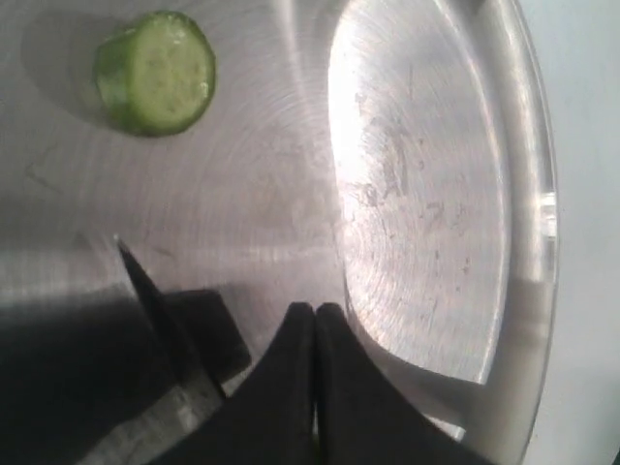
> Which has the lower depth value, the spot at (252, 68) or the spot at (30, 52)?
the spot at (30, 52)
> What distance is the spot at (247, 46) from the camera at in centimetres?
approximately 12.9 cm
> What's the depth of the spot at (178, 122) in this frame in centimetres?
approximately 10.7 cm
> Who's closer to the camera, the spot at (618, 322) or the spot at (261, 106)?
the spot at (261, 106)
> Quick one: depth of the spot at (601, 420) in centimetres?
approximately 31.4 cm
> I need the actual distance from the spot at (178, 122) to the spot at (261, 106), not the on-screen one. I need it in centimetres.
approximately 3.2 cm
